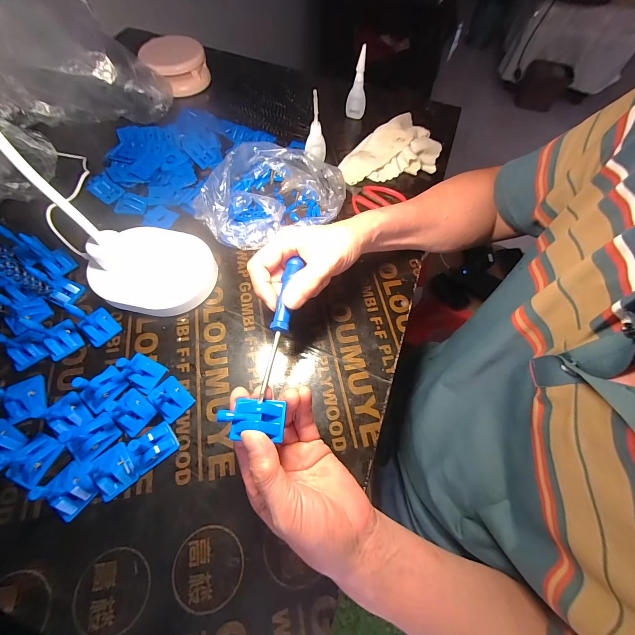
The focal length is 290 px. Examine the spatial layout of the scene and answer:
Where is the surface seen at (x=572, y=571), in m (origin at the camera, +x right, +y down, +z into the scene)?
(0.192, 0.191, 0.215)

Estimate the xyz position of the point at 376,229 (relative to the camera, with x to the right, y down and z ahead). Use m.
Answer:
(0.069, -0.104, 0.338)

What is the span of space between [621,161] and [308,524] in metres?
0.377

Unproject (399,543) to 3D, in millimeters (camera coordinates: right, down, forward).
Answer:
(72, 200, 254)

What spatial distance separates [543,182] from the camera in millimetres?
311

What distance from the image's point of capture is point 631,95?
24.5cm

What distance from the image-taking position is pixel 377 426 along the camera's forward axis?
321mm

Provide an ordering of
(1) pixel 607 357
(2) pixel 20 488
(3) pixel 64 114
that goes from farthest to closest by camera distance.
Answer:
(3) pixel 64 114, (2) pixel 20 488, (1) pixel 607 357

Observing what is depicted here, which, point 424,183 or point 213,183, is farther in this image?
point 424,183

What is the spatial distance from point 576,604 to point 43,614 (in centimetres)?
42.3

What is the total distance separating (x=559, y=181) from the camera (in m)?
0.287

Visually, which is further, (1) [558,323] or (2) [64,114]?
(2) [64,114]

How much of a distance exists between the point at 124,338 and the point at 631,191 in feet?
1.699

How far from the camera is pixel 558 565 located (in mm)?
226

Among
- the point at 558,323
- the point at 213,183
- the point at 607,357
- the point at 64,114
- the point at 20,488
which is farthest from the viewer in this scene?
the point at 64,114

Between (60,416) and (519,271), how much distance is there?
535mm

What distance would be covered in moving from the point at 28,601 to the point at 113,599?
0.231 ft

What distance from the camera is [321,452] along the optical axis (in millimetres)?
282

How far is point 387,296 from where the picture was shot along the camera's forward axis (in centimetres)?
39.6

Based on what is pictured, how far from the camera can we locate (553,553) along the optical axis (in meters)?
0.236

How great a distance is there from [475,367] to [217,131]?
56.5 centimetres

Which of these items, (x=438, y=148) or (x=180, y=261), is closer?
(x=180, y=261)

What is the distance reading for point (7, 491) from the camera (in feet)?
0.925
